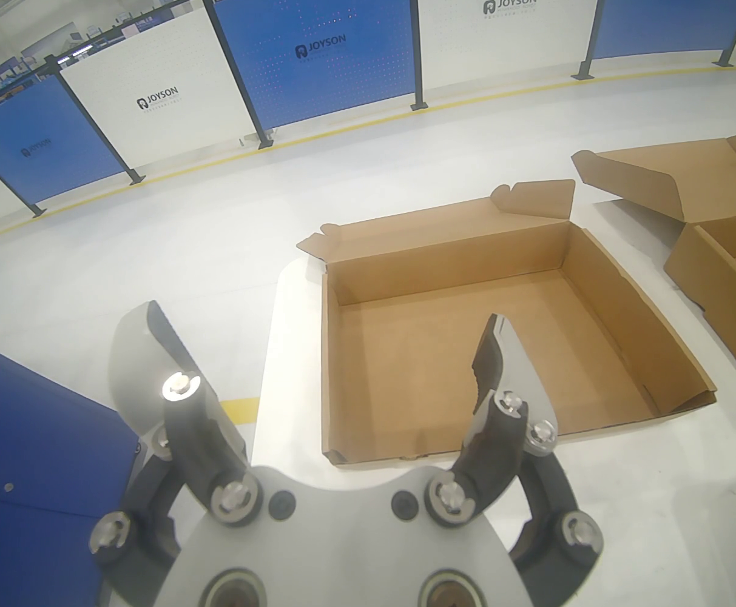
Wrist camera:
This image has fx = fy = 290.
Input: Work out how far the point at (386, 241) is from the camera's viewpoint. Give it in feet. Answer in a sentence.
Output: Its depth is about 1.5 ft.
Input: please estimate depth for the point at (122, 63)
Give it in feet. Tell me briefly.
Output: 7.4 ft, roughly.
Input: At what distance from the camera does the point at (167, 208) appear, in feet? Answer in a sentence.
Output: It's 8.2 ft away.
Input: i need the depth for the point at (476, 120)
Give it in feet. Answer in a sentence.
Output: It's roughly 8.1 ft from the lens.
